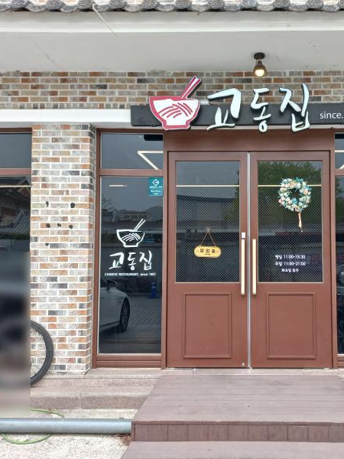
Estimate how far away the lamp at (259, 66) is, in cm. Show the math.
Opposite edges: (258, 52), (260, 77)
True span: about 24.3 cm
Span in the image = sqrt((260 - 258)^2 + (77 - 52)^2) = 25 px
Focal length: about 440 px
Depth = focal length * true span / span in the image = 440 * 24.3 / 25 = 427.7 cm
